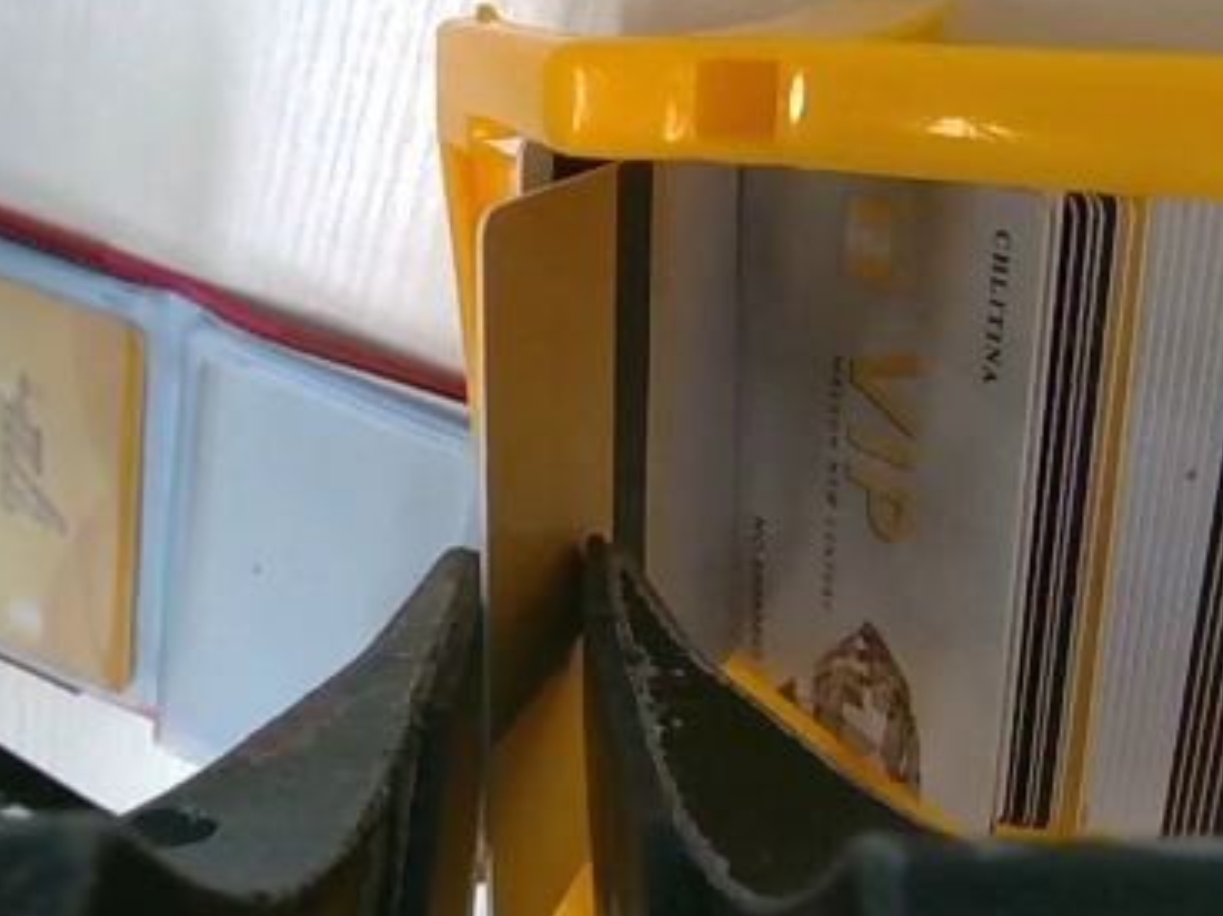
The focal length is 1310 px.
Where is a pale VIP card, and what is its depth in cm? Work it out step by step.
Position in the image: (891, 314)
Opposite edges: (741, 488), (1023, 511)
Apparent size = √((1023 − 741)² + (511 − 488)²) = 283 px
True size ≈ 4.1 cm
Distance from the camera = focal length × true size ÷ apparent size = 1310 × 4.1 ÷ 283 = 19.0 cm
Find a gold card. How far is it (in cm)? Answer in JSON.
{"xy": [24, 434], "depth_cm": 26.8}
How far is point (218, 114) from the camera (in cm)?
22.5
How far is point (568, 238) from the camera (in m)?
0.133
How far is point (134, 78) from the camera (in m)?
0.230
